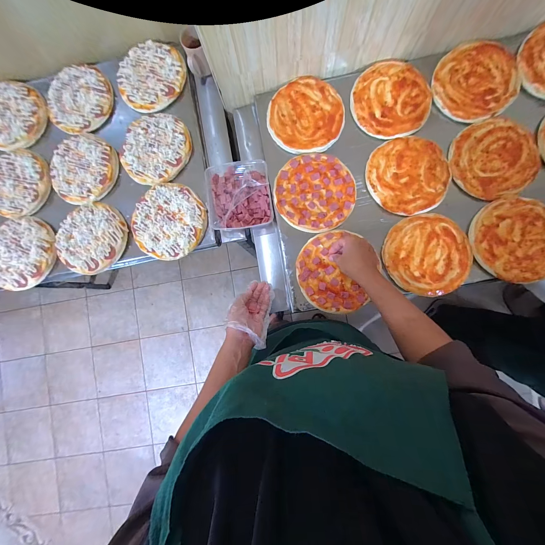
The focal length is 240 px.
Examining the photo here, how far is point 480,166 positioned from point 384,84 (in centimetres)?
31.8

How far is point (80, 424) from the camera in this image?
1.473 metres

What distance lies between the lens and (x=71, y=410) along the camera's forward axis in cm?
147.8

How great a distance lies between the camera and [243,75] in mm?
615

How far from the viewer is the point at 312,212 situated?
0.620 m

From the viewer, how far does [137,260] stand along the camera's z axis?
70.5cm

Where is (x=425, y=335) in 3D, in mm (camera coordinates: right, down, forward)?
(230, 94, 366)

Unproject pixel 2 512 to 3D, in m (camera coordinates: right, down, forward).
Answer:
(-1.583, 1.408, 1.433)

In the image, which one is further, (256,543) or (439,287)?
(439,287)

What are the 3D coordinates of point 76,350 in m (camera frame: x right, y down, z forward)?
(-1.178, 0.471, 1.471)

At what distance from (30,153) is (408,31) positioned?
1.064 meters

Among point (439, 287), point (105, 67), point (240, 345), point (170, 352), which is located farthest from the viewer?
point (170, 352)

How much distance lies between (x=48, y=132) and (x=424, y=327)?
1.077m

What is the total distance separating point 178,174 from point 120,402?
4.760ft

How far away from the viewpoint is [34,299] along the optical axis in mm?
1604

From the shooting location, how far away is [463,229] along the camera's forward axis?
2.039 feet

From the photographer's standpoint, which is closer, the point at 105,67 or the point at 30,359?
the point at 105,67

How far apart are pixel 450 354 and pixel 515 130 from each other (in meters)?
0.627

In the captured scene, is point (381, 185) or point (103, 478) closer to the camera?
point (381, 185)

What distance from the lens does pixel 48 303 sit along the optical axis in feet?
4.941

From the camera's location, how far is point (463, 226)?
0.621 metres

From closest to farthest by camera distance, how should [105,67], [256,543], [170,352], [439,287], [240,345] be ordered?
[256,543]
[240,345]
[439,287]
[105,67]
[170,352]

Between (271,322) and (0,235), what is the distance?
1.035m
